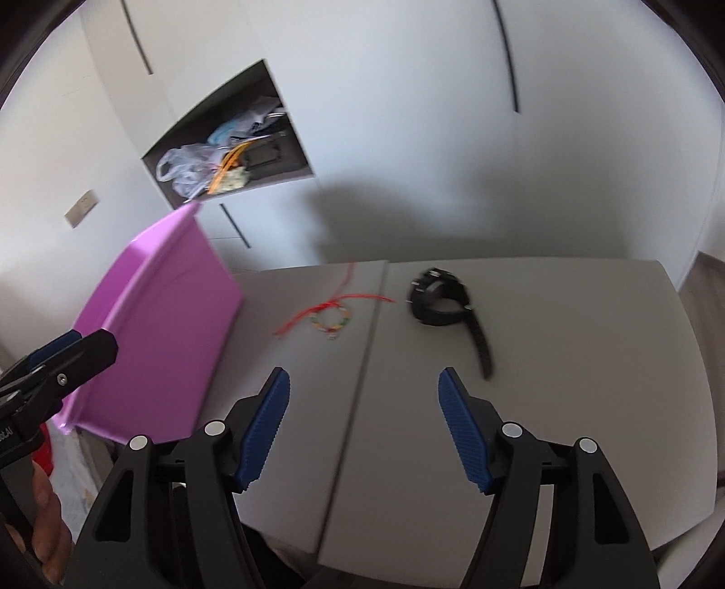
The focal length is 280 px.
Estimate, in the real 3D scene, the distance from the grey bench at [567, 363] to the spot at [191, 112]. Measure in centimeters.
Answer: 120 centimeters
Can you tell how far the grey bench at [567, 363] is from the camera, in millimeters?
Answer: 228 millimeters
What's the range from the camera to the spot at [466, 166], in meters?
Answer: 0.49 meters
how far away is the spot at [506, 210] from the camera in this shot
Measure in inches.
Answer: 21 inches
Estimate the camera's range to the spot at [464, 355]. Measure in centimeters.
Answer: 27 centimeters
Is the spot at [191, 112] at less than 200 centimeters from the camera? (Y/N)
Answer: Y
